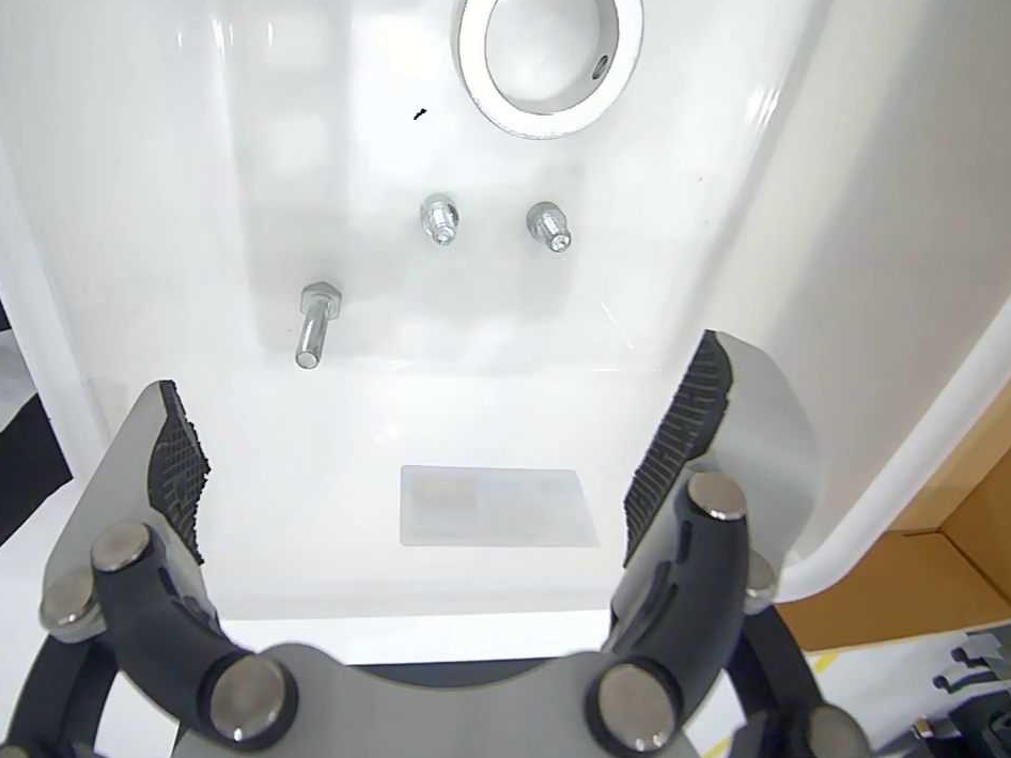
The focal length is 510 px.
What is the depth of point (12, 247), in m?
0.08
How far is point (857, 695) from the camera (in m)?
2.55
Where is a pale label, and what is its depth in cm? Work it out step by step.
Position in the image: (496, 506)
Endpoints: (400, 505), (588, 509)
Size in the image = √((588 - 400)² + (509 - 505)²) = 188 px
True size ≈ 6.2 cm
Distance from the camera = focal length × true size / size in the image = 510 × 6.2 / 188 = 16.8 cm
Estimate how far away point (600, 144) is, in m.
0.16
